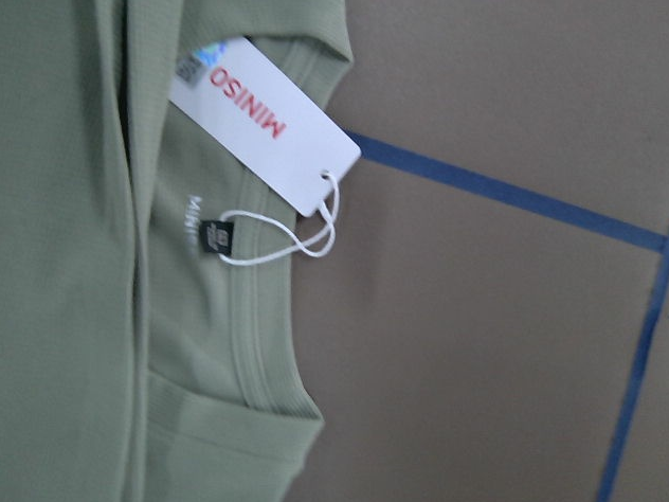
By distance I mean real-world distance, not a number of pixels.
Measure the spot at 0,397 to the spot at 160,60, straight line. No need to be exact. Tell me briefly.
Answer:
About 6in apart.
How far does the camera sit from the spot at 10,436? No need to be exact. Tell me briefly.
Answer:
Looks like 8in.
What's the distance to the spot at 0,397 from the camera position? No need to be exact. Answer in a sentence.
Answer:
It's 8in away.
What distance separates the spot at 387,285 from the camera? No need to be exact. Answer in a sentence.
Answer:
That's 9in.
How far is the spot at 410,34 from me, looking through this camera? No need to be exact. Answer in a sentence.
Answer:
It's 9in away.
